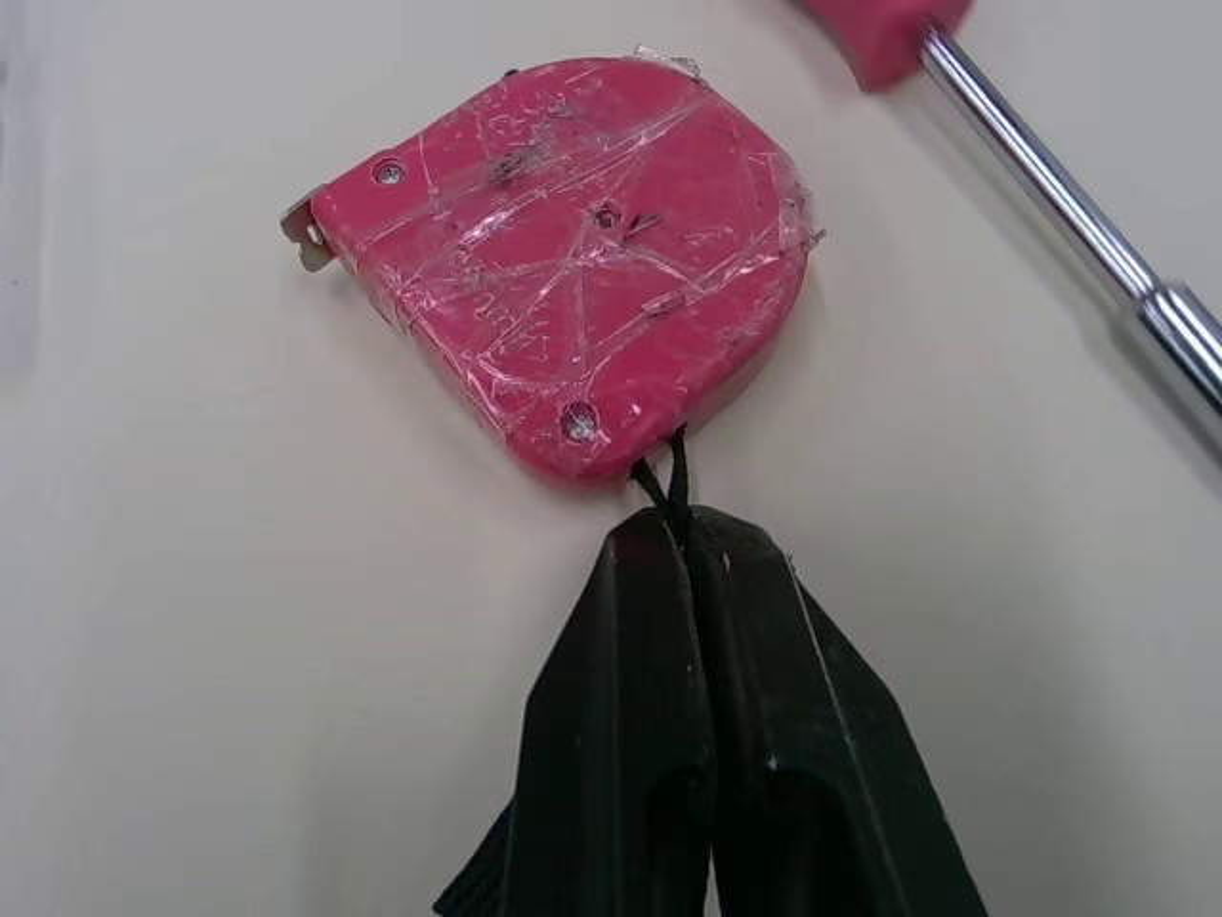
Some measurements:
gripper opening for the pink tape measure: 5.7cm
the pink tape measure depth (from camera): 9.9cm
